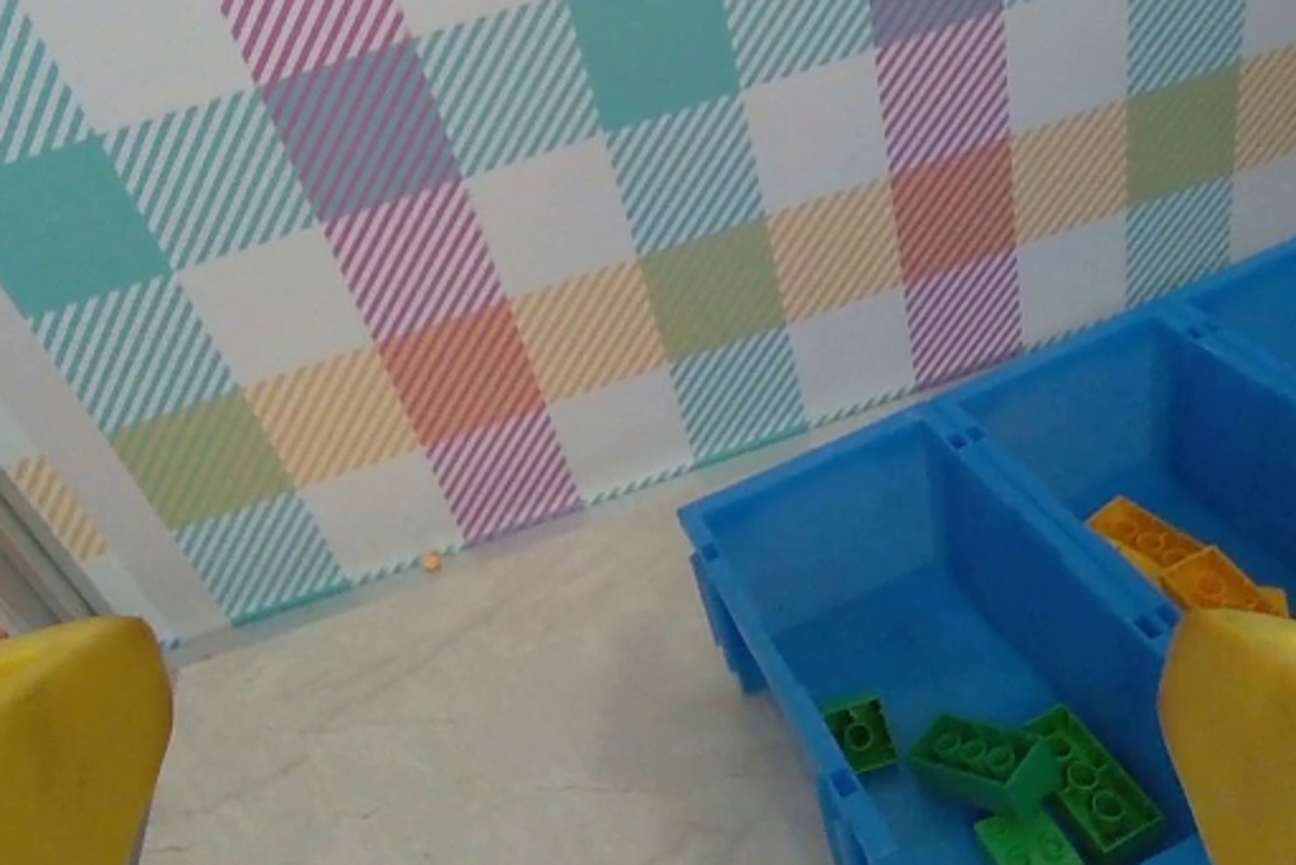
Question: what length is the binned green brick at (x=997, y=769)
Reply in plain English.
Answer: 6.4cm.

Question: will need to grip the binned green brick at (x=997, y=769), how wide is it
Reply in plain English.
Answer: It measures about 3.5cm.

